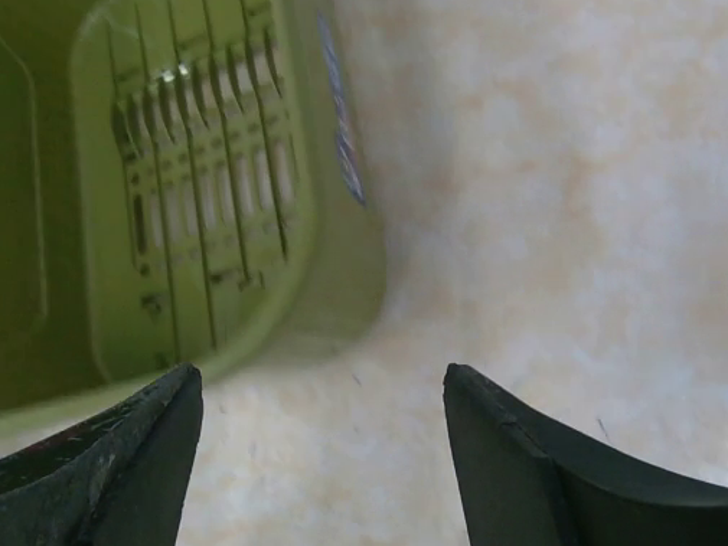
farther from camera (the surface at [26, 471] vs the surface at [415, 192]) ... the surface at [415, 192]
distance camera to the surface at [287, 409] ... 38 cm
farthest of the surface at [699, 257] and the surface at [146, 224] ... the surface at [146, 224]
